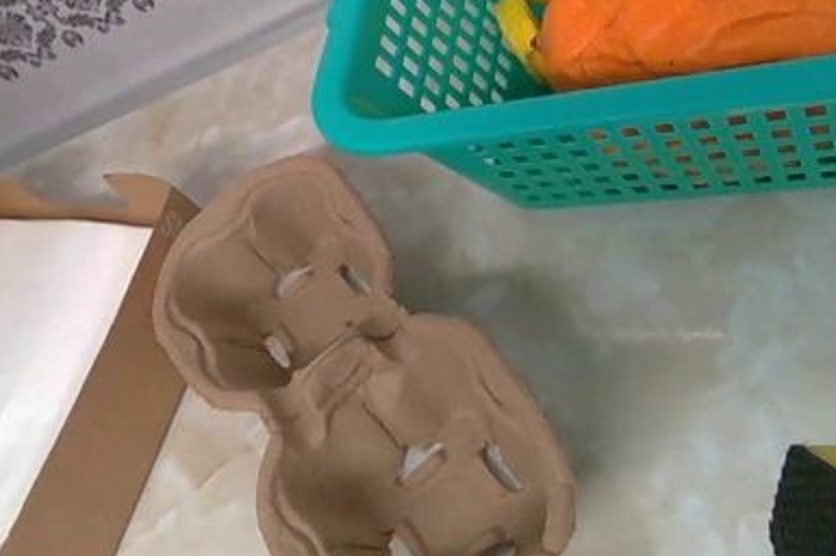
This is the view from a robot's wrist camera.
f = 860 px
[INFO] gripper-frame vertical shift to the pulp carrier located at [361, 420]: 15 cm down.
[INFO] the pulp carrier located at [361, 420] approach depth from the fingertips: 18 cm.
